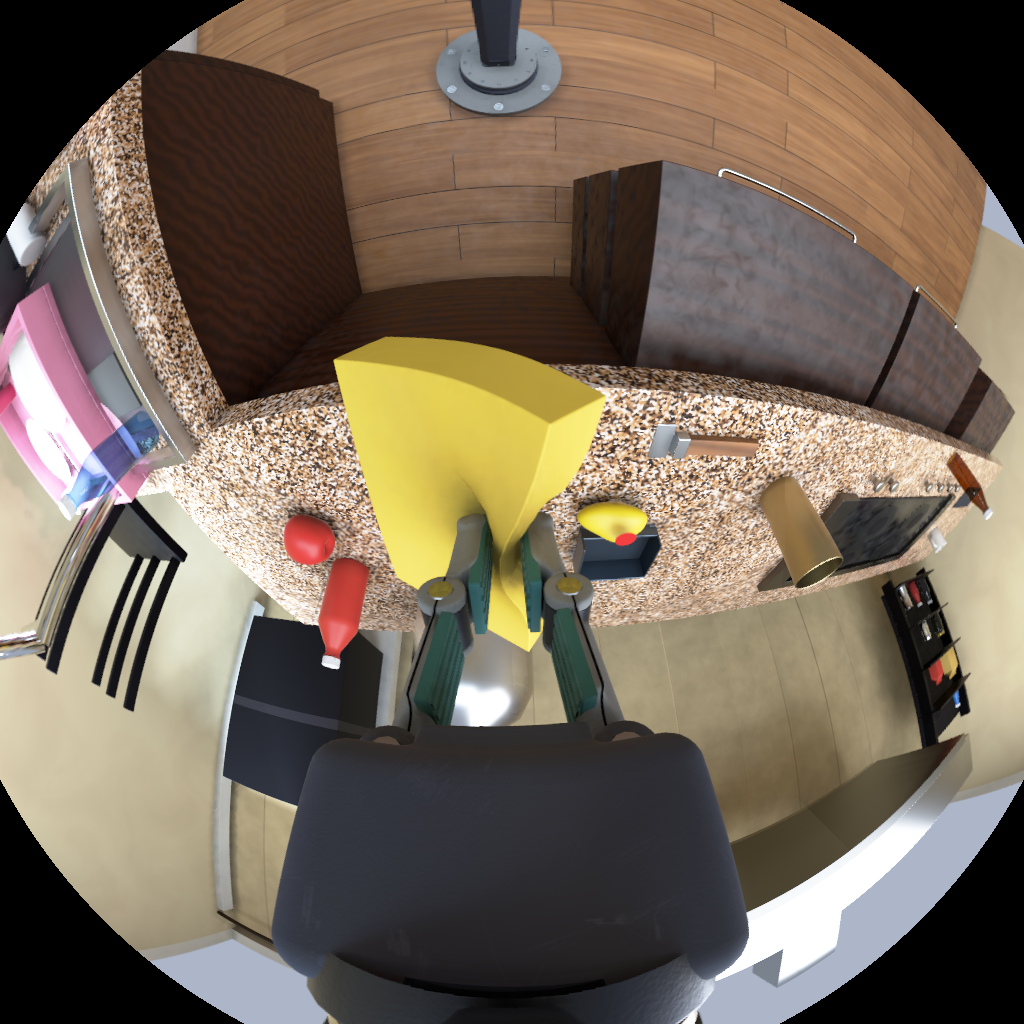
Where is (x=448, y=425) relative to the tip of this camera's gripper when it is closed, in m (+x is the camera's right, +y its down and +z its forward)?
(-0.018, -0.046, -0.027)

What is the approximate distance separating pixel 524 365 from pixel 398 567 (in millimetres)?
151

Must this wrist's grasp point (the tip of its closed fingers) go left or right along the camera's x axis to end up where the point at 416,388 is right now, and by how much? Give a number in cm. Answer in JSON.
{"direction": "left", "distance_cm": 2.9}

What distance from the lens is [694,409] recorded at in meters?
0.40

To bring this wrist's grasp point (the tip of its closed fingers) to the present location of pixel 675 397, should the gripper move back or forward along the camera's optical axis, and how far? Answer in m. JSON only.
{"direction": "forward", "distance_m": 0.250}

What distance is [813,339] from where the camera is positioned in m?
0.41

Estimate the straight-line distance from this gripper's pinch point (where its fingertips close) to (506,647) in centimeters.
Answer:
53.8

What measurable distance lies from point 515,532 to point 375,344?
0.324ft

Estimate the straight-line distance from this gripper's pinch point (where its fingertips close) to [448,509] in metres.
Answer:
0.03

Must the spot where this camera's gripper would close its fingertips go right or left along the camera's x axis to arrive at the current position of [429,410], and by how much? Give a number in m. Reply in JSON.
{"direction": "left", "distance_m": 0.025}

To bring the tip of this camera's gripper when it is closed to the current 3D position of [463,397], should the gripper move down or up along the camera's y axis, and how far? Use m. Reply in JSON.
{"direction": "up", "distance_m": 0.051}

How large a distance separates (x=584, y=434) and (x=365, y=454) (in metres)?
0.10

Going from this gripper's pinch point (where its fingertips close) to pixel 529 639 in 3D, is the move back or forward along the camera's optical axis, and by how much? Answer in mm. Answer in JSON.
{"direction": "forward", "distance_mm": 42}

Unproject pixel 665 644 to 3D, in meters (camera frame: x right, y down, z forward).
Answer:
(0.737, 0.636, 1.478)

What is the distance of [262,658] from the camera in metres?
1.02

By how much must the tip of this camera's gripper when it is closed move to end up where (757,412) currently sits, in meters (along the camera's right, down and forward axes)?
(0.349, -0.158, 0.258)

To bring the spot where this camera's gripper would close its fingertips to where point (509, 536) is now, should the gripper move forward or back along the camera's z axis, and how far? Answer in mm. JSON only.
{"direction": "back", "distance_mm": 23}

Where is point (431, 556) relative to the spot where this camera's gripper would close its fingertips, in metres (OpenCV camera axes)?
(-0.039, 0.005, 0.040)

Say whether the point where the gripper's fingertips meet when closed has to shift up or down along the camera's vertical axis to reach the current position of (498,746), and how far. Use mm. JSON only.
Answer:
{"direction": "down", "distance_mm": 23}

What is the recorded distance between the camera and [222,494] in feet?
1.62
